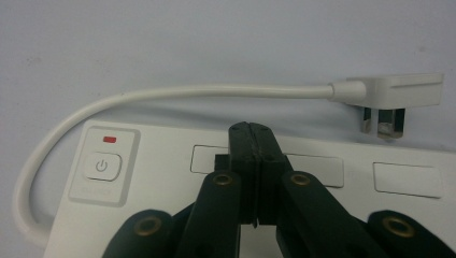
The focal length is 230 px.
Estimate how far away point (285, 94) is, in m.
0.124
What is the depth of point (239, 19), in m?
0.172
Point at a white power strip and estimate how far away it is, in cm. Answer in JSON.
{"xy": [154, 159], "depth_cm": 11.8}
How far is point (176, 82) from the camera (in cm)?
15.9
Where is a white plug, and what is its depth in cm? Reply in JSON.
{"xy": [396, 92], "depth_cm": 11.3}
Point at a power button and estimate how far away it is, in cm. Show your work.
Position in the image: (103, 163)
Edges: (85, 164), (119, 168)
Span in the image = √((119 − 85)² + (168 − 164)²) = 34 px
True span ≈ 1.8 cm
Depth = focal length × true span ÷ span in the image = 230 × 1.8 ÷ 34 = 12.2 cm
